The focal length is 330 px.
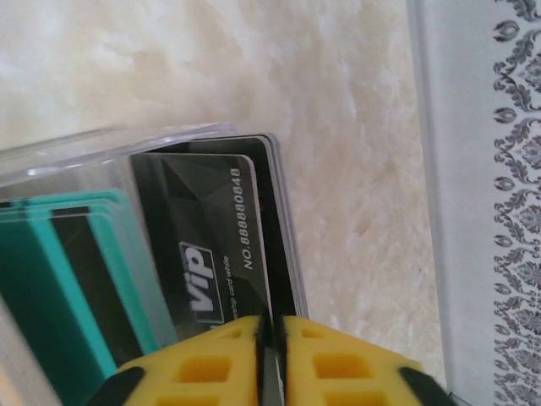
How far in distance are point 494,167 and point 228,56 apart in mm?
238

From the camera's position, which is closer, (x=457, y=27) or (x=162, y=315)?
(x=162, y=315)

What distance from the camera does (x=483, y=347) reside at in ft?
1.232

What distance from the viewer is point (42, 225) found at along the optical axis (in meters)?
0.084

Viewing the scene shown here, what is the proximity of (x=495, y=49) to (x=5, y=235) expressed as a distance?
0.295m

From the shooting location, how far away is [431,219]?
1.000 feet

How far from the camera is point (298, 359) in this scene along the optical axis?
0.067 m

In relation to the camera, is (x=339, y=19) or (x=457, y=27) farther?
(x=457, y=27)

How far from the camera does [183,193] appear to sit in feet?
0.325

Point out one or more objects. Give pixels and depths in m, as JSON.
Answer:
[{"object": "black card", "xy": [203, 228], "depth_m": 0.098}, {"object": "teal cards", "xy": [51, 278], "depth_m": 0.088}]

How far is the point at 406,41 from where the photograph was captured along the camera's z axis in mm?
228

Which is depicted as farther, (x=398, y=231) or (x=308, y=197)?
(x=398, y=231)

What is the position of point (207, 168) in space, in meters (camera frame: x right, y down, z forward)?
(-0.017, -0.010, 0.091)

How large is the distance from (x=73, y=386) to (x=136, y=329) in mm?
29

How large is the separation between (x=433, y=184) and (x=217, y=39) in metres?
0.244

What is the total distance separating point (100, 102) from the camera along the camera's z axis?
0.418 feet

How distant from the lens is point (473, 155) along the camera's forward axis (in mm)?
278

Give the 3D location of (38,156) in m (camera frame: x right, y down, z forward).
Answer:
(-0.083, -0.018, 0.117)
